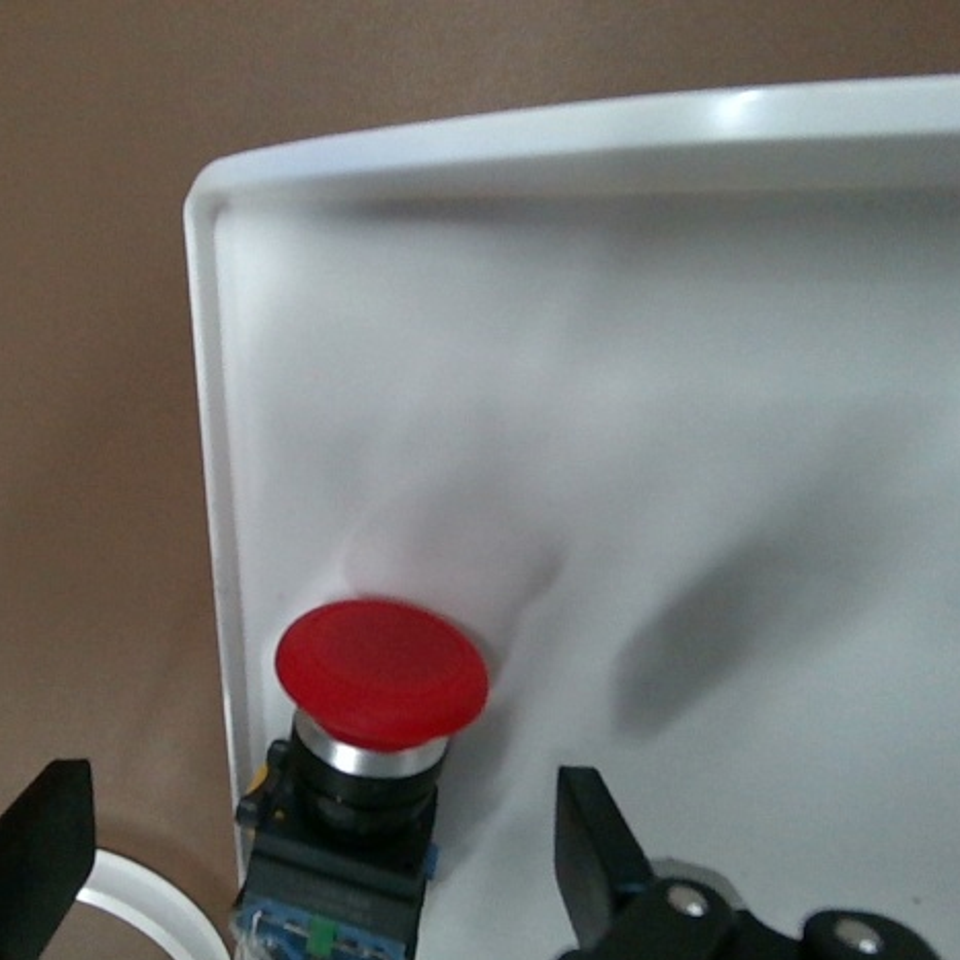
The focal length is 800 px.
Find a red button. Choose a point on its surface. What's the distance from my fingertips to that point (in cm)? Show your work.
Where the fingertips would meet: at (331, 786), depth ≈ 16.4 cm
Red button: at (381, 673), depth ≈ 15.1 cm
Ahead = object depth − fingertip depth = 15.1 − 16.4 = -1.3 cm
Right of the fingertips ≈ 1.0 cm
Down from the fingertips ≈ -2.6 cm
Distance = √(ahead² + right² + down²) = √((-1.3)² + 1.0² + (-2.6)²) = 3.1 cm
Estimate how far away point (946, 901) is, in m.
0.16
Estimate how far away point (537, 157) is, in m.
0.10
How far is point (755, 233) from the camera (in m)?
0.13
